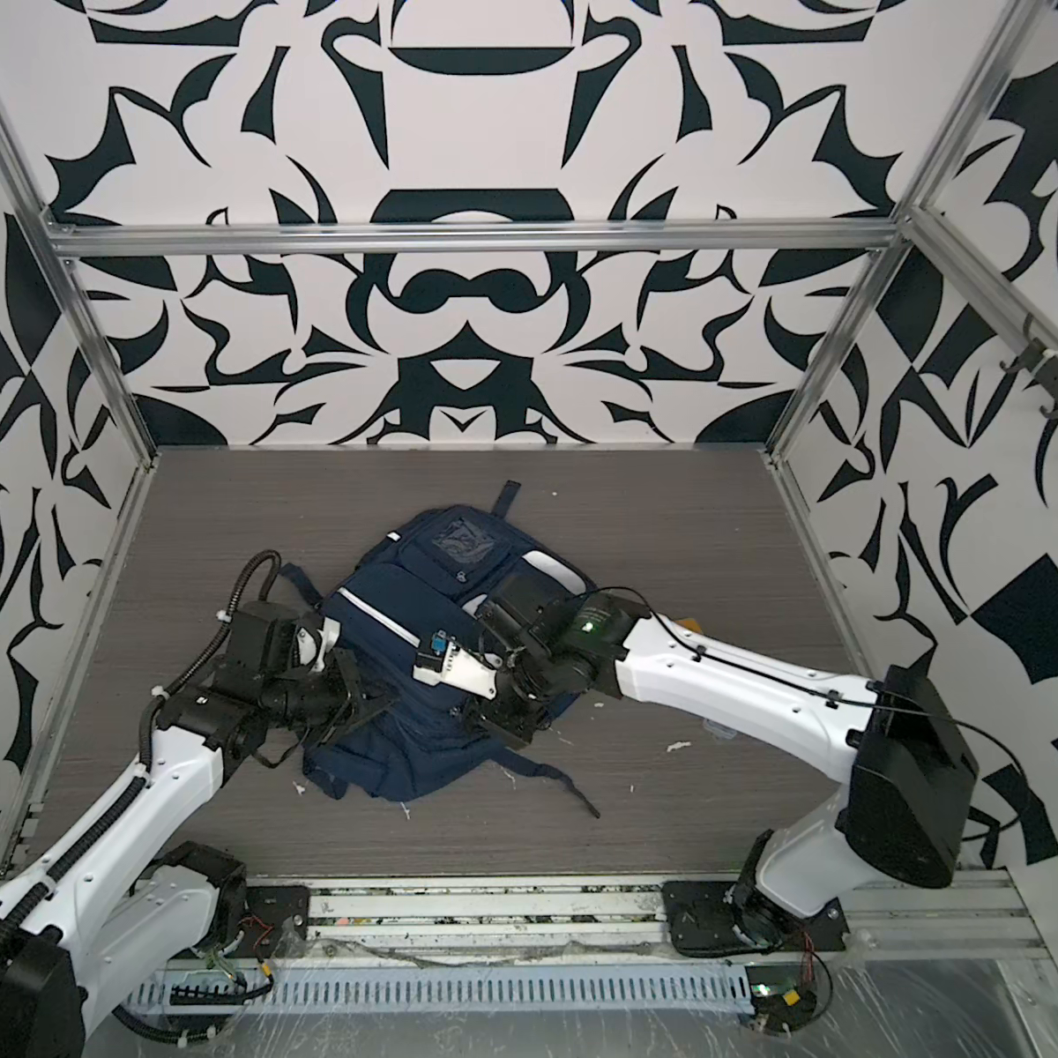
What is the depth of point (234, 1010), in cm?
70.1
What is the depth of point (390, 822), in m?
0.831
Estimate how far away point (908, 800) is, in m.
0.425
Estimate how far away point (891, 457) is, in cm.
98.7
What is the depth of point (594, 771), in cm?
87.2
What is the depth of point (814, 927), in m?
0.746
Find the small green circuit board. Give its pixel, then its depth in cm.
(783, 998), 71.6 cm
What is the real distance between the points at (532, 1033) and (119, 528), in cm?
98.5
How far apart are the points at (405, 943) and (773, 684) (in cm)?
51.8
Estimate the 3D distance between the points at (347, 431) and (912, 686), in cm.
98.8
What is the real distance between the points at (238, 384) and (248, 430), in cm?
10.7
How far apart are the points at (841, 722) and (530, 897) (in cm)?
47.4
